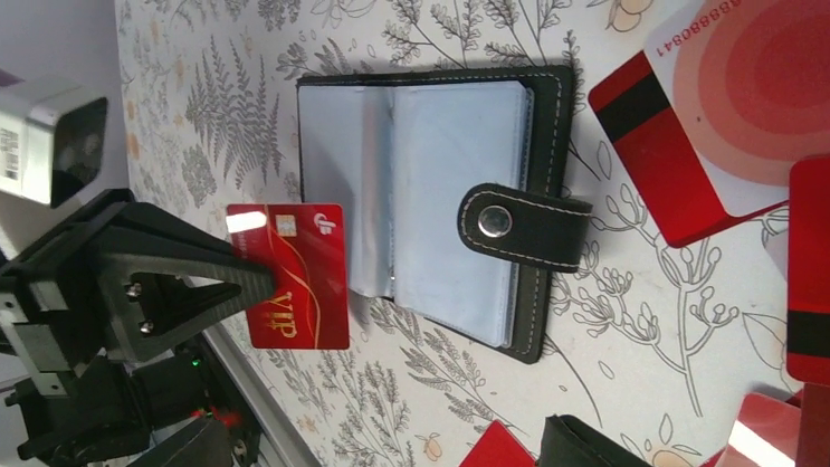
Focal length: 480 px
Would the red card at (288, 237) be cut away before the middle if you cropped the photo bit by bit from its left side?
yes

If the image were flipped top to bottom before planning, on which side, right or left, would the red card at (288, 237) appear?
left

